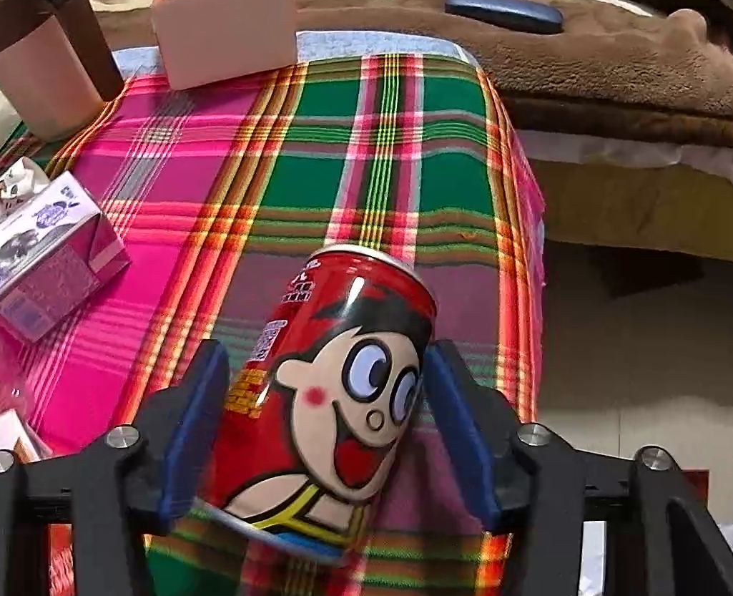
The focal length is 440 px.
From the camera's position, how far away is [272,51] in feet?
0.81

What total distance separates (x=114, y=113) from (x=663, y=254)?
3.004 feet

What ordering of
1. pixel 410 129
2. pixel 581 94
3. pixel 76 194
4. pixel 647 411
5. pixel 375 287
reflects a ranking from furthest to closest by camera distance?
1. pixel 647 411
2. pixel 581 94
3. pixel 410 129
4. pixel 76 194
5. pixel 375 287

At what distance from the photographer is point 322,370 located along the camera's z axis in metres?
0.11

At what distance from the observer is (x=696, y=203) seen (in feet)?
1.34

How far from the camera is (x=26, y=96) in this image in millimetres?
209

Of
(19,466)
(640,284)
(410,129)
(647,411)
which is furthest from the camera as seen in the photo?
(640,284)

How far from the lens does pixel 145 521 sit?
63 mm

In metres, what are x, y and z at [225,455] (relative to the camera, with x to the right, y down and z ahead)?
(-0.033, 0.039, 0.100)

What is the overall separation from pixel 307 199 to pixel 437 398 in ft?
0.41

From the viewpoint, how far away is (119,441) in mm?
71

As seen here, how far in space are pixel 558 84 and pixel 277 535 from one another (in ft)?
1.33

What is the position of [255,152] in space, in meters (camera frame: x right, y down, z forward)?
(-0.058, -0.076, 0.220)

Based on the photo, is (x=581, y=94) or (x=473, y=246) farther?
(x=581, y=94)

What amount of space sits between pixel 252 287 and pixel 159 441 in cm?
10.6

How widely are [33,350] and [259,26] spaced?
0.23 m

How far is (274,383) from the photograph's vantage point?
105 mm

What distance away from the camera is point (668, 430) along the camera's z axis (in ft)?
1.91

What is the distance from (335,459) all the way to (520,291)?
0.11 meters

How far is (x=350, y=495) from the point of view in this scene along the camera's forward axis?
10.1cm

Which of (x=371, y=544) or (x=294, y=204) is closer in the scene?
(x=371, y=544)

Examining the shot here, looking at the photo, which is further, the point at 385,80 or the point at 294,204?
the point at 385,80

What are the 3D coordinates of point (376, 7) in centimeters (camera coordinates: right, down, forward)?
(1.9, -32.8, 42.6)
